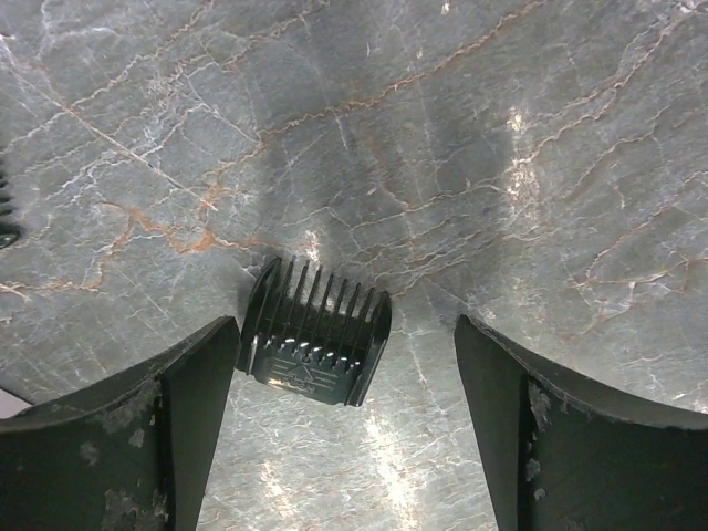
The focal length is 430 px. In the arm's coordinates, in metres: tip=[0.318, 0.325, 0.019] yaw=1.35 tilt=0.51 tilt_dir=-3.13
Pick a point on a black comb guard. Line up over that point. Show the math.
Black comb guard: at (305, 347)
Going straight down, the gripper lands at: (346, 326)
Gap right in the picture ≈ -0.013 m
Gap up in the picture ≈ -0.006 m
Picture right, in the arm's axes = (cos(yaw), sin(yaw)) = (cos(1.35), sin(1.35)) = (0.219, 0.976)
Picture up, in the arm's axes = (-sin(yaw), cos(yaw)) = (-0.976, 0.219)
Move = gap right × picture right + gap up × picture up = -0.013 × (0.219, 0.976) + (-0.006) × (-0.976, 0.219) = (0.003, -0.014) m
New position = tip + move = (0.318, 0.325) + (0.003, -0.014) = (0.321, 0.311) m
Length of the move = √(0.003² + (-0.014)²) = 0.014 m
Lined up before the move (within 0.02 m)? 0.014 < 0.02, so yes
